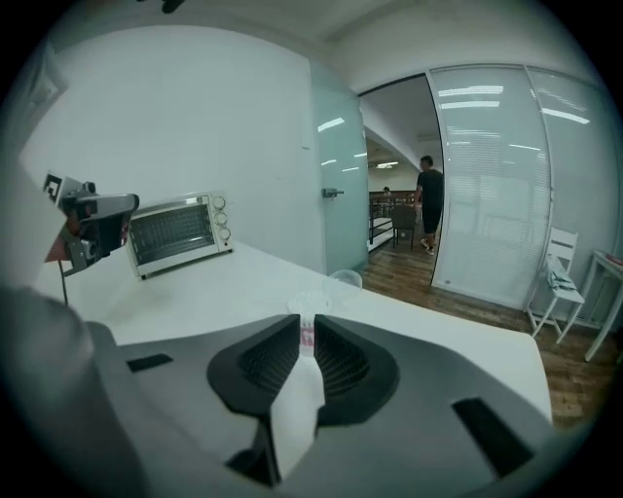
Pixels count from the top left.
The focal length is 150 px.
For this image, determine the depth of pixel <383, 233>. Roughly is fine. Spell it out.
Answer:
one hundred twenty-three inches
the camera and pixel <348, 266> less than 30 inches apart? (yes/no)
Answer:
no
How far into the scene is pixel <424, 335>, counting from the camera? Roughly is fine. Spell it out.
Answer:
seven inches
